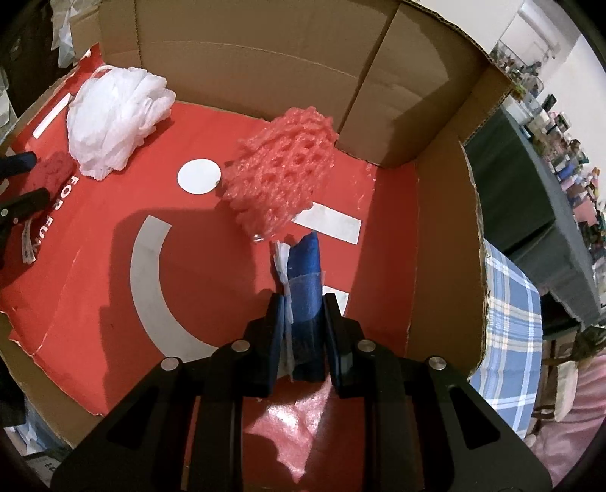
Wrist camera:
Work out how much farther pixel x=262, y=117 lies from the camera than pixel x=431, y=370 does. A rough figure will do. Say it as you would aloud.
Answer:
Twelve centimetres
From the camera, how far is pixel x=349, y=61? A rough figure will do. Say it as you would aloud.
Answer:
Twelve centimetres
For the log: distance between pixel x=349, y=61 and pixel x=250, y=167? A rough figure will do. Say it as you would aloud.
Answer:
Ten centimetres
distance camera pixel x=250, y=167
A rough figure will do. Say it as you would aloud.
Answer:
Eleven centimetres
What is the true 3D distance from pixel x=249, y=400 to pixel x=279, y=171? A rough figure will do. Say it as you would aloud.
Answer:
Twelve centimetres
Distance between pixel x=431, y=370 and pixel x=220, y=307 please
A rough figure will do. Say it as you would aloud.
Answer:
Eleven centimetres
distance camera pixel x=249, y=400
A rough figure will do. Say it as you would aloud.
Answer:
Ten centimetres
